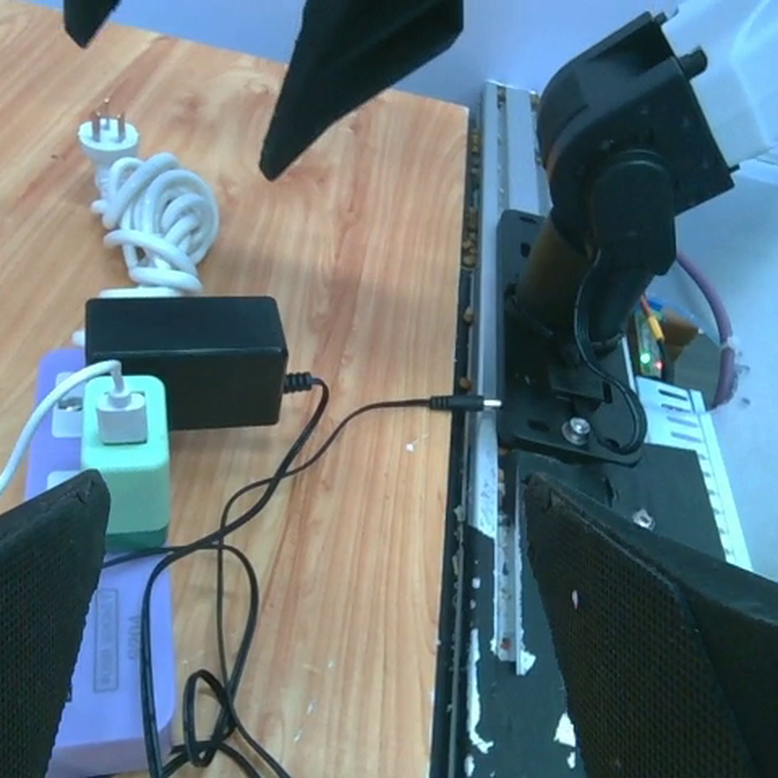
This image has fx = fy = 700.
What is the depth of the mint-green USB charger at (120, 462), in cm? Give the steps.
Physical size ≈ 2.5 cm
Opposite edges: (81, 464), (167, 461)
Size in pixels = √((167 - 81)² + (464 - 461)²) = 86 px
Distance from the camera = focal length · physical size / size in pixels = 700 · 2.5 / 86 = 20.3 cm
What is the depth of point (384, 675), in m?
0.257
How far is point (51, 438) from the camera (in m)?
0.262
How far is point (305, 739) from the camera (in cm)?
23.8
